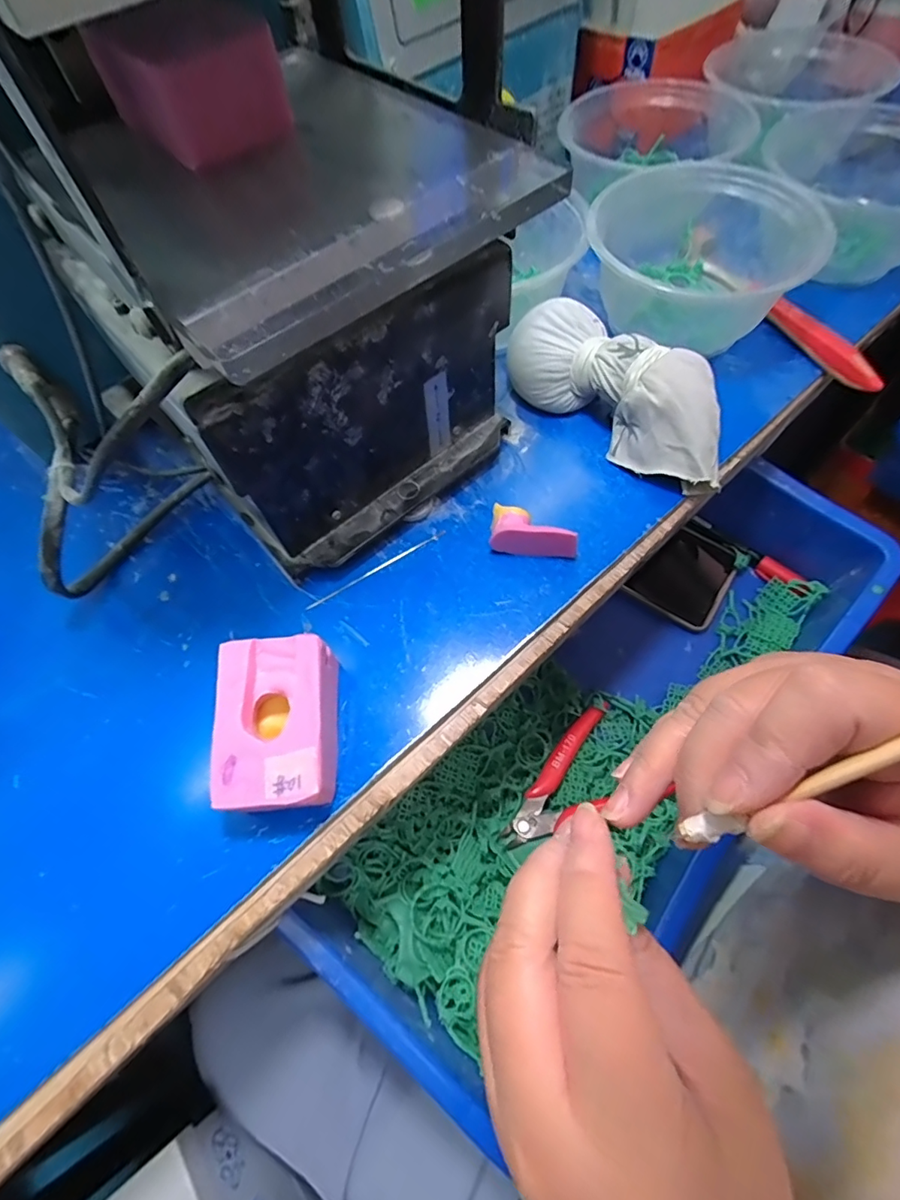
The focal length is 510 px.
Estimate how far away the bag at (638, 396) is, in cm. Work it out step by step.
Edges: (508, 343), (720, 435)
True span ≈ 13.3 cm
Span in the image = √((720 − 508)² + (435 − 343)²) = 231 px
Depth = focal length × true span ÷ span in the image = 510 × 13.3 ÷ 231 = 29.4 cm
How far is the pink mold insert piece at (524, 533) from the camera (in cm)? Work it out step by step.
Edges: (491, 527), (578, 542)
True span ≈ 4.7 cm
Span in the image = √((578 − 491)² + (542 − 527)²) = 88 px
Depth = focal length × true span ÷ span in the image = 510 × 4.7 ÷ 88 = 27.2 cm
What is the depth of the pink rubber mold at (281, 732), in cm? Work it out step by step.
Edges: (274, 637), (273, 810)
True span ≈ 7.7 cm
Span in the image = √((274 − 273)² + (810 − 637)²) = 173 px
Depth = focal length × true span ÷ span in the image = 510 × 7.7 ÷ 173 = 22.7 cm
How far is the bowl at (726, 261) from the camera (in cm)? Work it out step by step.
Edges: (587, 234), (837, 234)
True span ≈ 16.1 cm
Span in the image = 837 − 587 = 250 px
Depth = focal length × true span ÷ span in the image = 510 × 16.1 ÷ 250 = 32.8 cm
